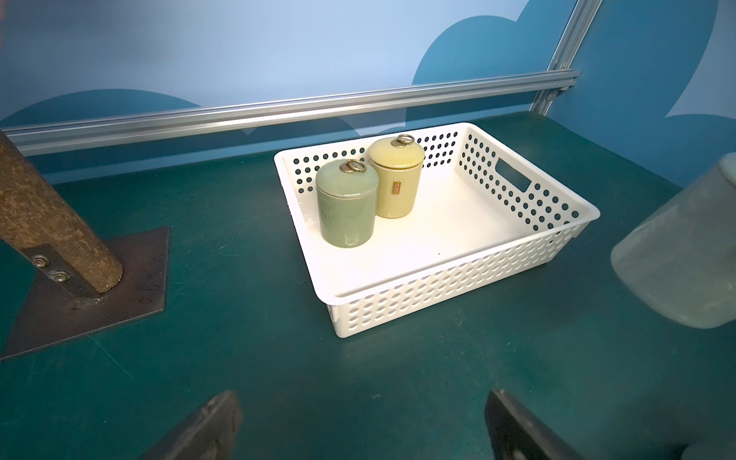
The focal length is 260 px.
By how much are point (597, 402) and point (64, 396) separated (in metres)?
0.488

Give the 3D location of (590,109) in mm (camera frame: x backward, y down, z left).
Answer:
(-619, -317, -545)

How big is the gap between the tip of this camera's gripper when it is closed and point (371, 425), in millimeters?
157

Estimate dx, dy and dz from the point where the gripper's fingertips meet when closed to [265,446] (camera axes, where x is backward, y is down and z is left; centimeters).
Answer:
(-11.6, 9.9, 8.0)

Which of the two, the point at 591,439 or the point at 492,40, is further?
the point at 492,40

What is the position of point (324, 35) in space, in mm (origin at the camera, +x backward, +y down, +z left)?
(-450, -351, 68)

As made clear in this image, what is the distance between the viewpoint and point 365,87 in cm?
53.0

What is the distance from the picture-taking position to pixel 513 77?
606 mm

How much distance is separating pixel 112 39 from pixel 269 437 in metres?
0.534

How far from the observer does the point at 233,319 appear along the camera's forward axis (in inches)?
11.04

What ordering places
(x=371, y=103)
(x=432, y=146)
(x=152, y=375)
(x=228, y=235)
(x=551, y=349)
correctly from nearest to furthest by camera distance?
(x=152, y=375)
(x=551, y=349)
(x=228, y=235)
(x=432, y=146)
(x=371, y=103)

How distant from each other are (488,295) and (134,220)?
496 mm

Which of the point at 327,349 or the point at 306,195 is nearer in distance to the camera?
the point at 327,349

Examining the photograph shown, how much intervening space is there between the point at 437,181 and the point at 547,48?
1.618ft

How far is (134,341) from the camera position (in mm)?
261

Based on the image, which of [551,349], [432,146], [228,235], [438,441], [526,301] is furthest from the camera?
[432,146]

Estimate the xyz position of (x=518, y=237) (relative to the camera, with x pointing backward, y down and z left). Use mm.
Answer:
(-376, -18, -227)

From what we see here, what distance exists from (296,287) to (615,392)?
13.39 inches

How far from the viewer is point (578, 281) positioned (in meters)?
0.330

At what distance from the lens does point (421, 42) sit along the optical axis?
1.683ft

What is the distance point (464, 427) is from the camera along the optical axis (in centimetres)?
22.5

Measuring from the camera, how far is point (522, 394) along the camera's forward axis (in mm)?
244

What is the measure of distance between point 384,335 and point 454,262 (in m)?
0.102

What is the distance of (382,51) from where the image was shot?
1.634 ft

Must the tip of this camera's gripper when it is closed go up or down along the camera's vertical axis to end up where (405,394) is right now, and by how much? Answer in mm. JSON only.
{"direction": "down", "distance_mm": 75}

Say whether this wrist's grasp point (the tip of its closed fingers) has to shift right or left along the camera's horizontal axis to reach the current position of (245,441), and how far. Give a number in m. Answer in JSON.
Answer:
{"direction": "left", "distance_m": 0.097}

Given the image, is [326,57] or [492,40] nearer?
[326,57]
